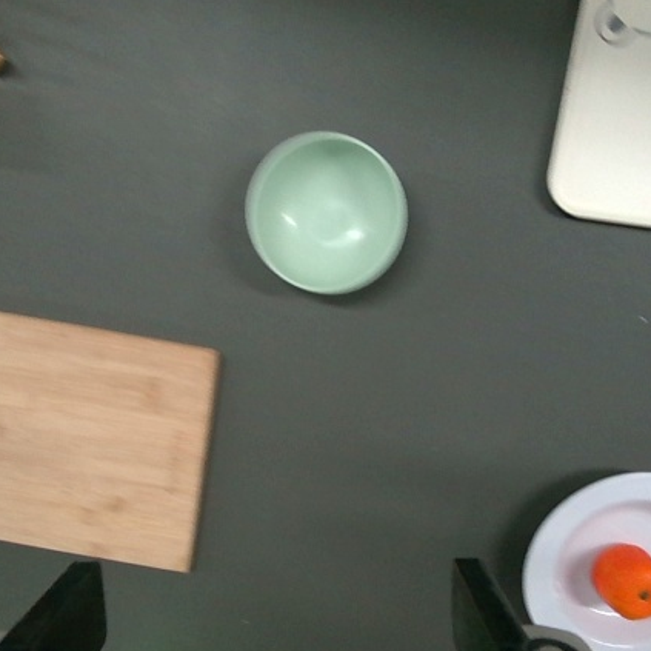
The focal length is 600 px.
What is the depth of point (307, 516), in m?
0.624
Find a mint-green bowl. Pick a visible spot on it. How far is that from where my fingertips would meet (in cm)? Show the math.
Where the fingertips would meet: at (279, 598), depth: about 16.4 cm
Mint-green bowl: at (328, 208), depth: about 56.0 cm
Ahead = object depth - fingertip depth = 56.0 - 16.4 = 39.6 cm
Right of the fingertips: about 2.1 cm
Down from the fingertips: about -21.6 cm
Total distance = sqrt(ahead^2 + right^2 + down^2) = sqrt(39.6^2 + 2.1^2 + (-21.6)^2) = 45.2 cm
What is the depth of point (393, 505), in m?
0.619
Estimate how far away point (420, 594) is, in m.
0.636
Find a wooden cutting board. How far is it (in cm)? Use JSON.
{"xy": [43, 434], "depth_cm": 60.5}
